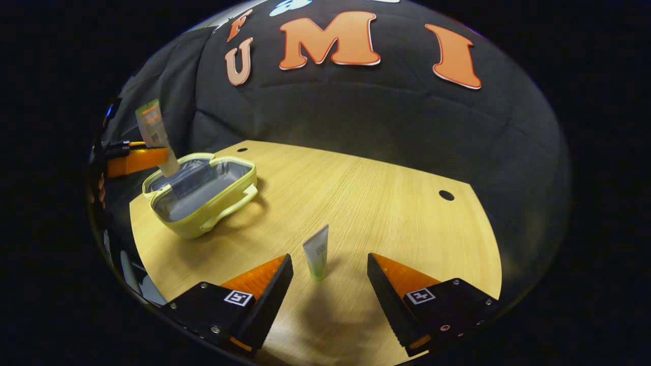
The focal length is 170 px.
pixel (317,300) vs the wooden table seen at (376,204), which is further away
[A] the wooden table seen at (376,204)
[B] pixel (317,300)
[A] the wooden table seen at (376,204)

pixel (231,229) vs pixel (303,96), which is further away
[A] pixel (303,96)
[B] pixel (231,229)
[A] pixel (303,96)

pixel (371,113) vs pixel (237,251), which is further away
[A] pixel (237,251)
[B] pixel (371,113)
[B] pixel (371,113)

pixel (339,90) vs pixel (389,292), which is further away
[A] pixel (339,90)
[B] pixel (389,292)
[A] pixel (339,90)

